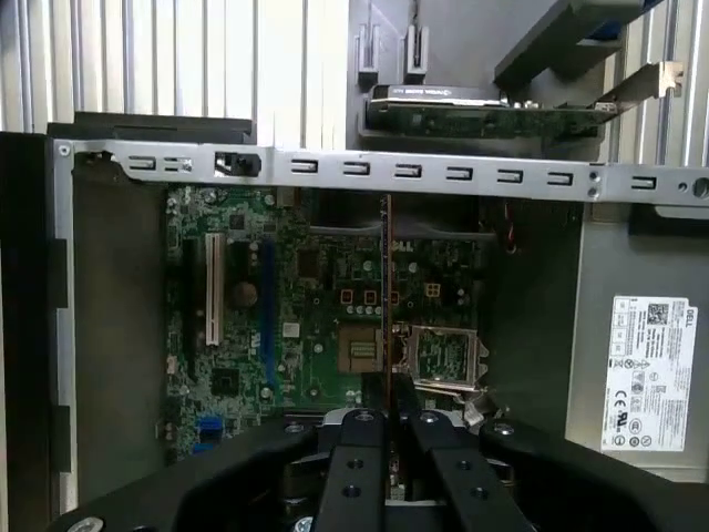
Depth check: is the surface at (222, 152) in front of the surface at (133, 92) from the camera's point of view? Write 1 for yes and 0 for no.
1
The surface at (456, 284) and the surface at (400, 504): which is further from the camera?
The surface at (456, 284) is further.
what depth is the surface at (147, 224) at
Maybe 32 centimetres.
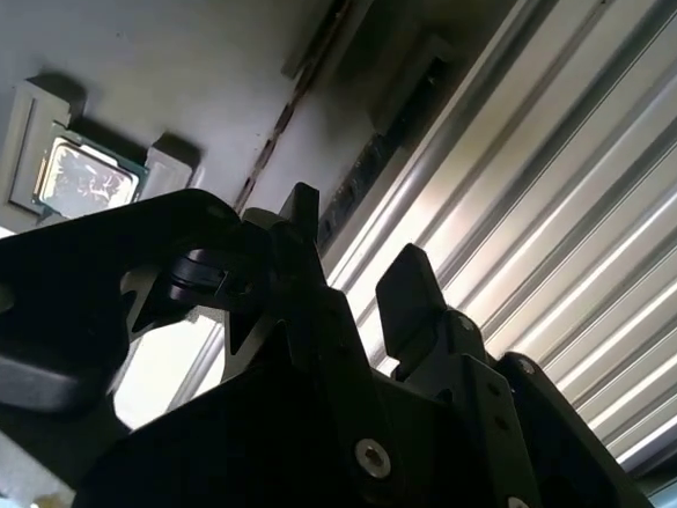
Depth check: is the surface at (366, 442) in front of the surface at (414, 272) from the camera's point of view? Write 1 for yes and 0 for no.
1
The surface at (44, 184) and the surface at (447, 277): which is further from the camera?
The surface at (447, 277) is further.
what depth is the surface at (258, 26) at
Maybe 16 centimetres.
